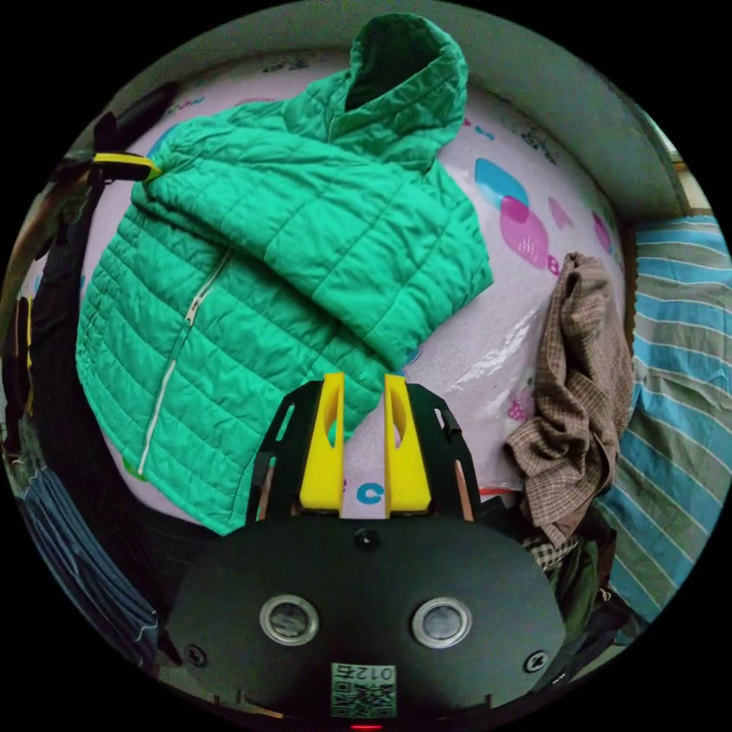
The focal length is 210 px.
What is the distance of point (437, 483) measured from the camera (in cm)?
6.2

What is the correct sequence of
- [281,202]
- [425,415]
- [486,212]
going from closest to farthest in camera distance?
[425,415]
[281,202]
[486,212]

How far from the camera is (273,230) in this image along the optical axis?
13.5 centimetres

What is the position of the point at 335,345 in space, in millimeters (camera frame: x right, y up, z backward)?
(-28, 23, -190)

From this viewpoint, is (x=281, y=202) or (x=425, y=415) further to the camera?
(x=281, y=202)

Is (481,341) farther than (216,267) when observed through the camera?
Yes

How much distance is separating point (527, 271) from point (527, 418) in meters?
0.215

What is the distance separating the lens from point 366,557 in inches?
1.55

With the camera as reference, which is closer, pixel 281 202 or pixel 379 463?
pixel 281 202

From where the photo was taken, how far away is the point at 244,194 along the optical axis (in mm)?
126

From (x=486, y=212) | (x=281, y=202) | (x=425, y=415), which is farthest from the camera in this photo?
(x=486, y=212)

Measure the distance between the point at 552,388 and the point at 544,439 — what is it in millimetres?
75

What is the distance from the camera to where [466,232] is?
16.9cm

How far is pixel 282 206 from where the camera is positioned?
0.134 metres

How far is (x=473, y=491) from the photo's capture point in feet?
0.200

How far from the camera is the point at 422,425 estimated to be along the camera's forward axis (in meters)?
0.084

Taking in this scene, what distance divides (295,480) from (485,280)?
234mm

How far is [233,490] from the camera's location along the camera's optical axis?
19.2 cm

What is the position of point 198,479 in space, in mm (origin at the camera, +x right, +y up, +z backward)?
(-196, -125, -184)

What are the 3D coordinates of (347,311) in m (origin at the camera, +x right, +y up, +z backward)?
(-0.015, 0.046, -0.160)

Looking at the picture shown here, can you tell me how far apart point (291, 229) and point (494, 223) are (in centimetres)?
26.1

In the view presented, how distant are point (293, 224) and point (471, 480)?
19.3 centimetres

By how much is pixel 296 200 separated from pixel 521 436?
1.204ft
